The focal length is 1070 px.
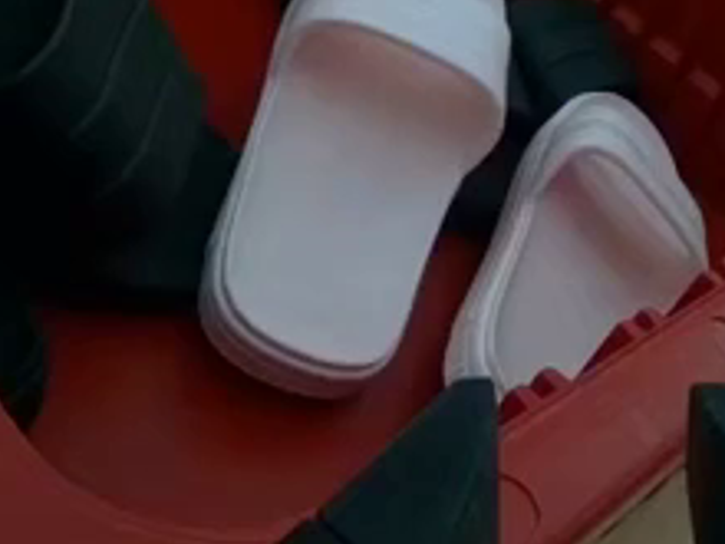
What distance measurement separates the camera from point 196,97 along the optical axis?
1.299 feet

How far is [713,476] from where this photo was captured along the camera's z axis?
9.3 centimetres

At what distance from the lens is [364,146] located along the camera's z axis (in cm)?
43.4

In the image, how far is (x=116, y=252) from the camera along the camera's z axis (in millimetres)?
395

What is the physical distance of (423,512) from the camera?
0.08 metres

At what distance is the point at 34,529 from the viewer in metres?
0.10

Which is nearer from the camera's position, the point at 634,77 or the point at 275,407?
the point at 275,407

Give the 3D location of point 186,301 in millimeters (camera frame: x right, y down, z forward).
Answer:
(-64, 11, 406)

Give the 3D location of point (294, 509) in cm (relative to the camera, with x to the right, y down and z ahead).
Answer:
(-2.1, 7.9, 36.2)

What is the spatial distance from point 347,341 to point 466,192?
0.14 m

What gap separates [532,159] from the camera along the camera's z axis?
49.6cm

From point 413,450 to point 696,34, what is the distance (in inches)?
22.48

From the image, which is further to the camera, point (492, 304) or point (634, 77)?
point (634, 77)

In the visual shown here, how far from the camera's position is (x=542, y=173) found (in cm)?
47.8

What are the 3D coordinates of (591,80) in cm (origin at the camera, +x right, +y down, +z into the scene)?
(12.7, -10.6, 57.8)

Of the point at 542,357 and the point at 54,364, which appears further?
the point at 542,357

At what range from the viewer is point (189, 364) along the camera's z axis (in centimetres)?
39.3

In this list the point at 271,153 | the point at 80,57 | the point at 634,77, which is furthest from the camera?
the point at 634,77

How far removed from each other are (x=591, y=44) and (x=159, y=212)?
312 millimetres

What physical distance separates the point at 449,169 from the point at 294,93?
0.07m

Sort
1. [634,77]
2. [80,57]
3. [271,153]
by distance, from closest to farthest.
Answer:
[80,57] < [271,153] < [634,77]

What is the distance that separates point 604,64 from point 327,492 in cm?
33.3

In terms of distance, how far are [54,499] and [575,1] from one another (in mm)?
578
